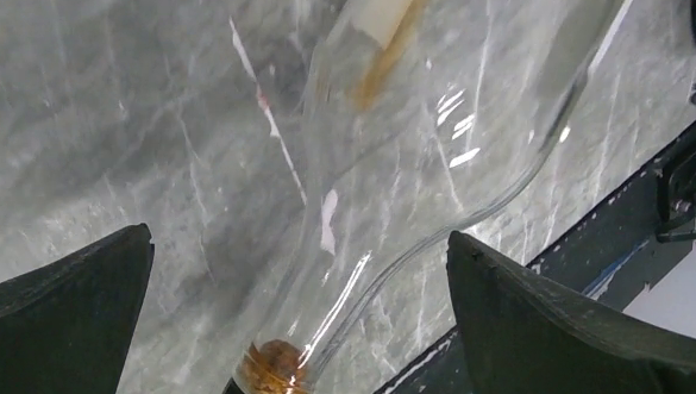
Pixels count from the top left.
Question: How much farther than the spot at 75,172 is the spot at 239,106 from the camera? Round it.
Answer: 3cm

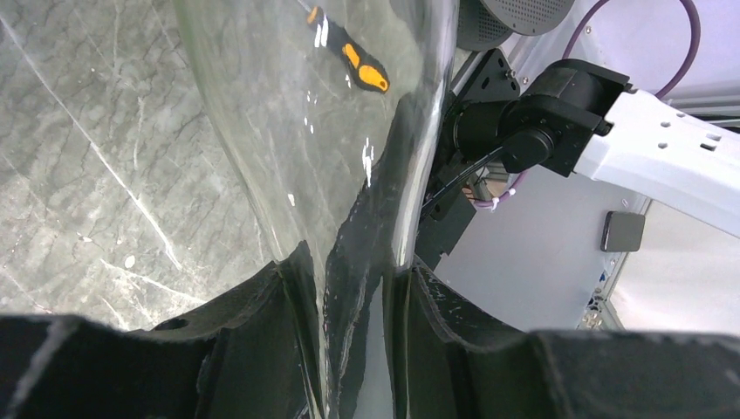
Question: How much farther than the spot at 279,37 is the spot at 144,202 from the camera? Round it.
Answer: 12cm

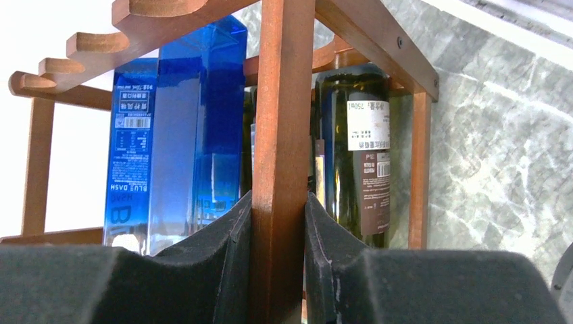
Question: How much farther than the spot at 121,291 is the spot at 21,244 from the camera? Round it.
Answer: 31cm

